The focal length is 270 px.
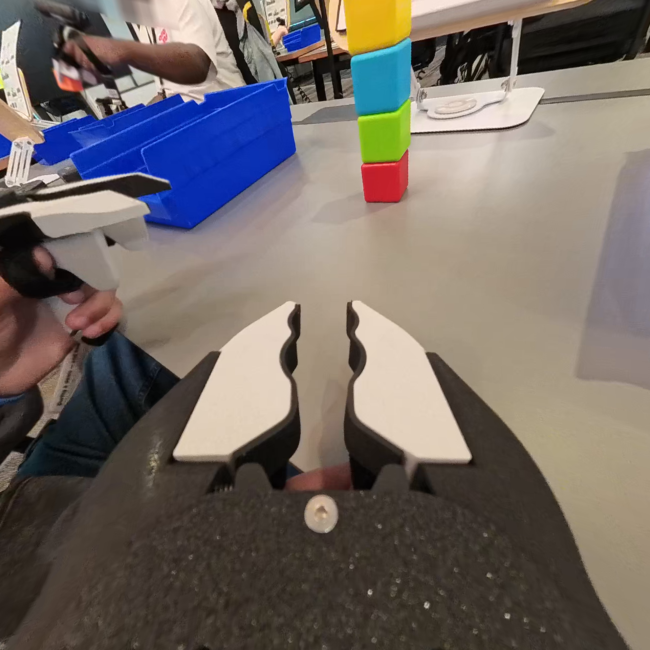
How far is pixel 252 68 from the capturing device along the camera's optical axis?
1188 millimetres

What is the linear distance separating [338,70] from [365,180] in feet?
9.160

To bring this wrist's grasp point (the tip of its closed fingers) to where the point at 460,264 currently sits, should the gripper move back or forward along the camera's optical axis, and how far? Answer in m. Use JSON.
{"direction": "forward", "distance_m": 0.079}

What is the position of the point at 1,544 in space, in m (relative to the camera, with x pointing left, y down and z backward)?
(0.274, 0.186, -0.231)

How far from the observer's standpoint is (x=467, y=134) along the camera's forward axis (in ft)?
1.267

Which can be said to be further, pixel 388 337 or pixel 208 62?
pixel 208 62

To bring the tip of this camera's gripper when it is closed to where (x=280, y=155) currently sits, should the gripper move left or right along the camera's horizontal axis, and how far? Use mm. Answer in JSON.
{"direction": "left", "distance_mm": 77}

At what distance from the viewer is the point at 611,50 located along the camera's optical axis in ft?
3.908

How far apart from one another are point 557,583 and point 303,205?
0.376 meters

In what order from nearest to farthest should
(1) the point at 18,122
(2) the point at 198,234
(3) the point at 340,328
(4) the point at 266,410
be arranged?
(4) the point at 266,410 → (3) the point at 340,328 → (2) the point at 198,234 → (1) the point at 18,122

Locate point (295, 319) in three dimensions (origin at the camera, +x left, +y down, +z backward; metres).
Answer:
(0.013, -0.002, -0.119)

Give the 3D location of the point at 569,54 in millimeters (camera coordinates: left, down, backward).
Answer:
(-1105, -1219, -1230)

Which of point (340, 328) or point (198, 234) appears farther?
point (198, 234)

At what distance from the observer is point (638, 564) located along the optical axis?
0.328 feet

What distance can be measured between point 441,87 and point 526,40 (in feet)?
3.965

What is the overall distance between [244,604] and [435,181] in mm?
377

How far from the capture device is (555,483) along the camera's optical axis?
120 mm

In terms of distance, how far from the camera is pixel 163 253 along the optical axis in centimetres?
35.3

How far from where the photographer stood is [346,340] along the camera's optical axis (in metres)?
0.197

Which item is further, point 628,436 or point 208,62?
point 208,62

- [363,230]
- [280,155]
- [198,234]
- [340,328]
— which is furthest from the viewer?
[280,155]

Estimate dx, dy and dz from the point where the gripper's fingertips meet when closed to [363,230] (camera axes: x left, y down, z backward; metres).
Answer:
(-0.041, -0.089, -0.143)

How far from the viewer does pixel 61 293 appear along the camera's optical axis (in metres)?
0.190

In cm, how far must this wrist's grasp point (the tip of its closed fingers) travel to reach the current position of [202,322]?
15.1

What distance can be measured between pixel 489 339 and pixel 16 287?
0.303m

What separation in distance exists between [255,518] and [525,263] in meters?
0.242

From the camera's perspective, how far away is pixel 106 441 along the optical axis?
30.3 centimetres
